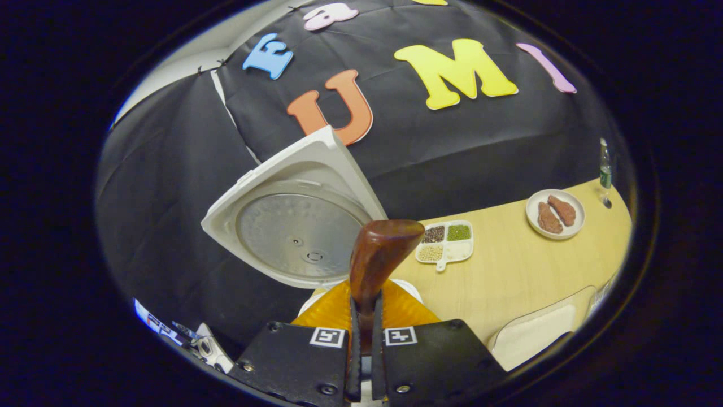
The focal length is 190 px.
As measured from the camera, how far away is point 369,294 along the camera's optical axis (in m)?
0.099

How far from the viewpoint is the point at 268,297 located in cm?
84.7

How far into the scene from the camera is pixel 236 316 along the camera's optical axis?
625 mm

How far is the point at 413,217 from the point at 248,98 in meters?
0.851

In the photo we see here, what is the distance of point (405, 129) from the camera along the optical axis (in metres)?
0.535

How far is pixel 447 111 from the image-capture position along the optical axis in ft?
1.507

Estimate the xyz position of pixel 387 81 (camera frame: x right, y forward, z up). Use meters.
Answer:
(0.082, 0.454, 0.470)

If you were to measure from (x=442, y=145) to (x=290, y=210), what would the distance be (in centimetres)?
53.8

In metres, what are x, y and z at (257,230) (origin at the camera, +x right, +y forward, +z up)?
(-0.128, 0.190, -0.032)

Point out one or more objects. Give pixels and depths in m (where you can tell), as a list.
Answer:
- wooden spoon (378, 254): 0.081 m
- lid (294, 225): 0.189 m
- wooden table (508, 271): 0.287 m
- bottle (604, 176)

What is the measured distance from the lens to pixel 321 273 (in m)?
0.254

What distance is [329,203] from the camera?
0.169 meters

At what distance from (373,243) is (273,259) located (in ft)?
0.679

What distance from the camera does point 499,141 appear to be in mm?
433

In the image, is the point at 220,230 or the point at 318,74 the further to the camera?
the point at 318,74

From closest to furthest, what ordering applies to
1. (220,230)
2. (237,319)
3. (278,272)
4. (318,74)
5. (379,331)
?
(379,331) < (220,230) < (278,272) < (318,74) < (237,319)

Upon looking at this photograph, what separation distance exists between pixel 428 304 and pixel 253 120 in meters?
0.853

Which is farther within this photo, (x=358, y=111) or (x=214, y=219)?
(x=358, y=111)
